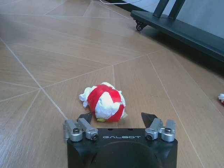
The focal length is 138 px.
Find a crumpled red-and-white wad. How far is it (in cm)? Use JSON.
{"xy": [105, 102], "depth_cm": 21.1}
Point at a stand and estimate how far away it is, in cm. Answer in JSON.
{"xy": [185, 31], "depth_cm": 65.9}
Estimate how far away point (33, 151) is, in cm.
16.8
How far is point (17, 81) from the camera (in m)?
0.248
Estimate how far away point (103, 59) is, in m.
0.398
